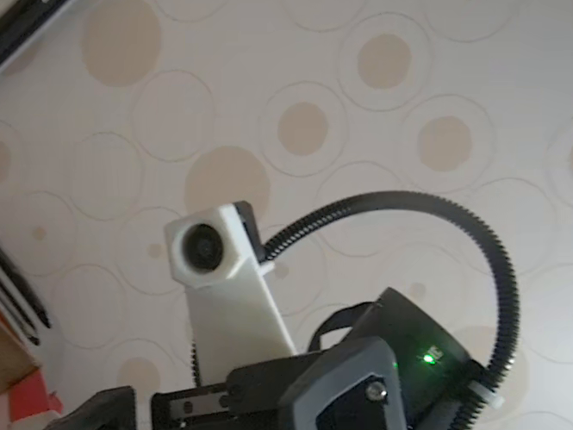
<question>Depth estimate for pixel x=245, y=307, please.
a) 77.5 cm b) 46.1 cm c) 27.4 cm</question>
<answer>c</answer>
<question>Give me the depth of pixel x=450, y=6.
a) 54.4 cm b) 107.0 cm c) 38.8 cm d) 76.3 cm</question>
<answer>d</answer>
<question>I want to know how far pixel x=566, y=226 is from the camera.
a) 40.6 cm b) 135.5 cm c) 22.2 cm d) 74.2 cm</question>
<answer>d</answer>
<question>Tell me if pixel x=221, y=406 is beyond 20 cm from the camera.
a) Yes b) No</question>
<answer>a</answer>
<question>Determine whether pixel x=3, y=262 or pixel x=46, y=157 is closer to the camera.
a) pixel x=46, y=157 b) pixel x=3, y=262</question>
<answer>b</answer>
<question>How far from pixel x=3, y=262 is pixel x=221, y=406?
a) 40.4 cm b) 70.1 cm</question>
<answer>a</answer>
<question>Depth reading at pixel x=359, y=141?
a) 48.4 cm b) 74.5 cm c) 20.4 cm d) 31.4 cm</question>
<answer>b</answer>
